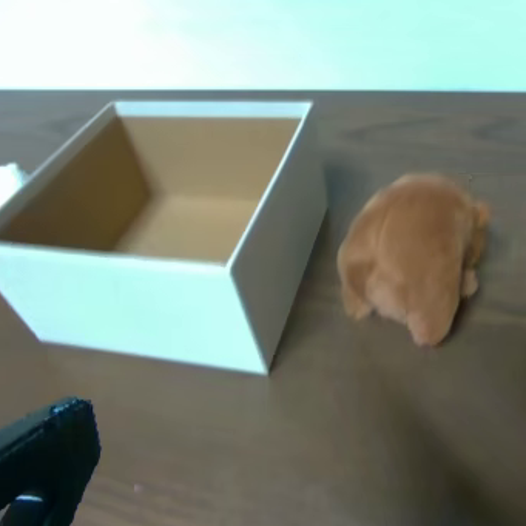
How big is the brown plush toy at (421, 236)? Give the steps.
True span ~ 10.0 cm
Endpoints: (388, 317), (446, 177)
Span in pixels = sqrt((446 - 388)**2 + (317 - 177)**2) = 152 px
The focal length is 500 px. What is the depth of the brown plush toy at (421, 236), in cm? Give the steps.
Distance = focal length * true span / span in pixels = 500 * 10.0 / 152 = 32.9 cm
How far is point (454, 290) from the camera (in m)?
0.321
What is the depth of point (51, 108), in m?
0.689
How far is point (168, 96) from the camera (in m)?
0.672
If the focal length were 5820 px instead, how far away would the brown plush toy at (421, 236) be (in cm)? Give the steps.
Distance = focal length * true span / span in pixels = 5820 * 10.0 / 152 = 382.9 cm
